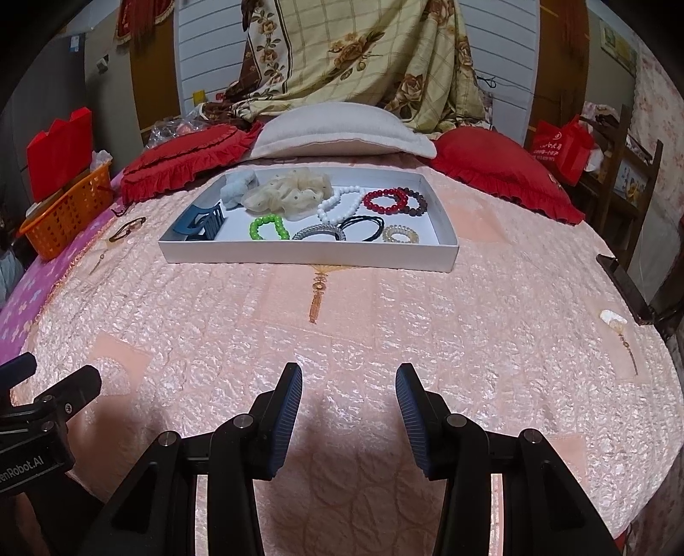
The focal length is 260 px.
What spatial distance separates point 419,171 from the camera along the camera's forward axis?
44.9cm

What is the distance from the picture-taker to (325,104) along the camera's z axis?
49.1cm

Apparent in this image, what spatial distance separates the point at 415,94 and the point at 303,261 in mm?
960

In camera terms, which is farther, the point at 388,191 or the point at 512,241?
the point at 388,191

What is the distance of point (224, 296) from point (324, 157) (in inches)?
16.77

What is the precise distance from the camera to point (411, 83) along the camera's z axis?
71.2cm

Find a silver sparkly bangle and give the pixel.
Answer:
(318, 230)

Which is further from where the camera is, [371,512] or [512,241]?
[512,241]

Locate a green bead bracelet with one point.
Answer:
(268,227)

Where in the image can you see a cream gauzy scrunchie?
(287,195)

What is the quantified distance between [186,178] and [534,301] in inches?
23.31

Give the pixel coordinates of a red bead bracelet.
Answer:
[386,201]

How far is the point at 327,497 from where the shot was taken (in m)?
0.125

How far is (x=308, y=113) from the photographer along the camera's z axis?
466 mm

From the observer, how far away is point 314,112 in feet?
1.522

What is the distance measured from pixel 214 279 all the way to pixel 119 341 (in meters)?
0.125

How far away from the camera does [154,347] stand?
0.191 metres

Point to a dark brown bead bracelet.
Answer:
[414, 200]

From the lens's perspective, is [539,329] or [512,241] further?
[512,241]

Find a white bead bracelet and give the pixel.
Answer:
(340,205)

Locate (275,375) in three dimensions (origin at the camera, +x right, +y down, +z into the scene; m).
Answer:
(-0.050, 0.052, 0.182)

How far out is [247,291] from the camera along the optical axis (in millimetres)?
239

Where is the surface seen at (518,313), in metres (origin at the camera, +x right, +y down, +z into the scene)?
(0.174, 0.010, 0.222)
